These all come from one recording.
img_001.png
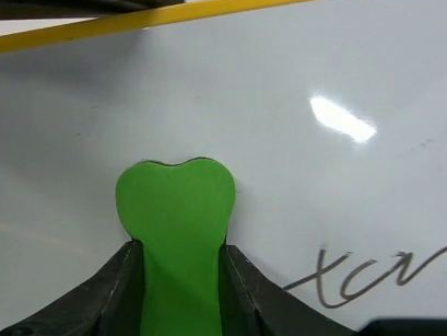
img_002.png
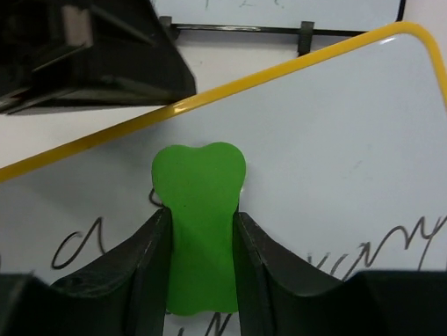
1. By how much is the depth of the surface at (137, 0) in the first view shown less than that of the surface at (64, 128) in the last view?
0.201 m.
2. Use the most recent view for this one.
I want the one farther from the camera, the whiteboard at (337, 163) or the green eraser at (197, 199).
The whiteboard.
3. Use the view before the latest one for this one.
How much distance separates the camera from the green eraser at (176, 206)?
0.140 m.
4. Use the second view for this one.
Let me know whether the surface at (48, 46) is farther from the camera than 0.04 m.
Yes.
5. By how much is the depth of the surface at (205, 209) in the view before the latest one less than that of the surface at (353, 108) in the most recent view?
0.027 m.
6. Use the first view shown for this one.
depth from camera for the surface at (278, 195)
0.162 m.
